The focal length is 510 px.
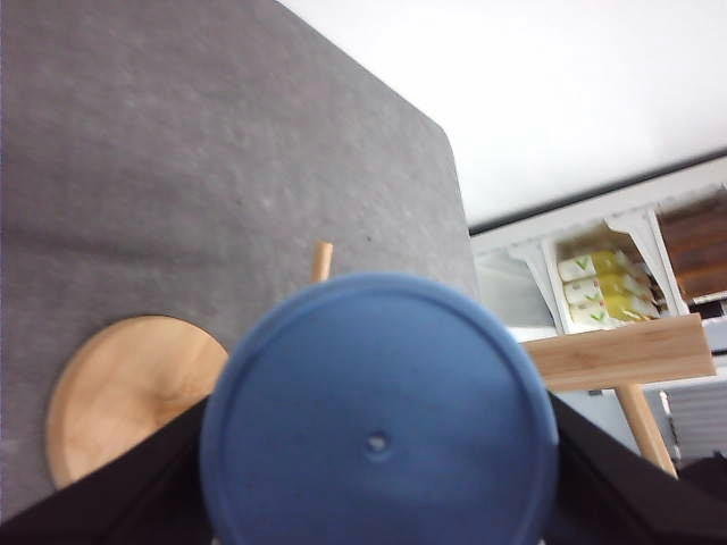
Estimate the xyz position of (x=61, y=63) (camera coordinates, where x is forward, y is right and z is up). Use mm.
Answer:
(382, -233, 154)

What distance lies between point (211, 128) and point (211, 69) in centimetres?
6.8

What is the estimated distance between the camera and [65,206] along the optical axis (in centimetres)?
35.8

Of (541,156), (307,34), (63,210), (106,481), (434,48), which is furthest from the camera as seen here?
(541,156)

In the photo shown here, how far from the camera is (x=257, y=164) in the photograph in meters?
0.538

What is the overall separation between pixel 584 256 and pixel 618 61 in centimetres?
91.1

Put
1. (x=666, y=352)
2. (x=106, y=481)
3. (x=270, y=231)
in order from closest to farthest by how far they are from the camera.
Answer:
(x=106, y=481)
(x=666, y=352)
(x=270, y=231)

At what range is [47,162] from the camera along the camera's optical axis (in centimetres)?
35.5

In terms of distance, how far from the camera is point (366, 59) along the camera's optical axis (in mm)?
796

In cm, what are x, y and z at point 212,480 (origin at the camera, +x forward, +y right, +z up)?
(8.6, -2.7, -3.5)

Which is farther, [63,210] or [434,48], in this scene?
[434,48]

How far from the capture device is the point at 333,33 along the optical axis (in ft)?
2.382

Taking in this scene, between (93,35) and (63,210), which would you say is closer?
(63,210)

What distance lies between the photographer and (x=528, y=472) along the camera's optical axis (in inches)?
3.50

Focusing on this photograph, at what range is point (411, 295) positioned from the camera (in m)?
0.090

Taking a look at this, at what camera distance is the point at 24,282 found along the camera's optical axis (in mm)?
325

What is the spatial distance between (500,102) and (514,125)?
0.115 m

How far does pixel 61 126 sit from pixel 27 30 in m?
0.072

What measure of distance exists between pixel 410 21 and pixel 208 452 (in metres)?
0.752

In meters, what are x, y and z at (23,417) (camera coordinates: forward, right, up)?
(0.305, -0.209, -0.086)

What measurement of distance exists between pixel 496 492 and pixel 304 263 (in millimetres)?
487

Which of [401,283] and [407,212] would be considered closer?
[401,283]

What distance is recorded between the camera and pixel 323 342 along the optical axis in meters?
0.089
